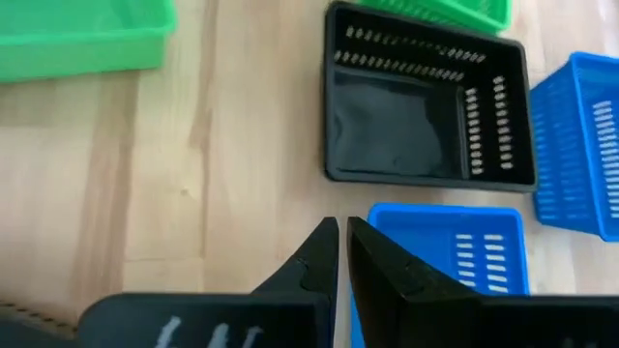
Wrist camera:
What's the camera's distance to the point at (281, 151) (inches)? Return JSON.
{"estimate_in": 8.9}
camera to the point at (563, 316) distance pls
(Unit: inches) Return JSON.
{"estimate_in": 1.4}
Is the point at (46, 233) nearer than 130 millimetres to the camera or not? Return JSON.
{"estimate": false}
